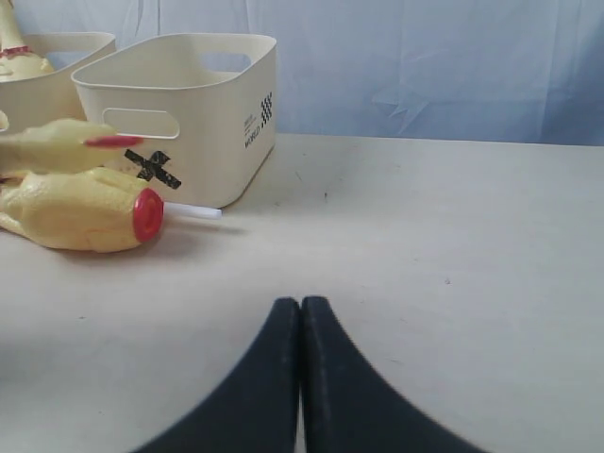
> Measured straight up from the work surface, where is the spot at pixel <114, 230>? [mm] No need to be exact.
38 mm
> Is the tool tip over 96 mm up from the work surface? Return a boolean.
true
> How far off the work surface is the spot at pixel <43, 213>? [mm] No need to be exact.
59 mm
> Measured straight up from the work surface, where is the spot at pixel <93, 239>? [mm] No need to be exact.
28 mm
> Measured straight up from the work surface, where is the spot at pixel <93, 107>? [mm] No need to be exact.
121 mm
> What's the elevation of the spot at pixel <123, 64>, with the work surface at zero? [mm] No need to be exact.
128 mm
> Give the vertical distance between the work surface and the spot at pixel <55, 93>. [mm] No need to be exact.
124 mm
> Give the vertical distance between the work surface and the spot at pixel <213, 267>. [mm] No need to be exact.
0 mm
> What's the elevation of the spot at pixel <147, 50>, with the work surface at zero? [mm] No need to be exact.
131 mm
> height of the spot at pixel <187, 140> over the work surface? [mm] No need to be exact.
92 mm
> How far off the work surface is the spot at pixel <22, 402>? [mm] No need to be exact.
0 mm
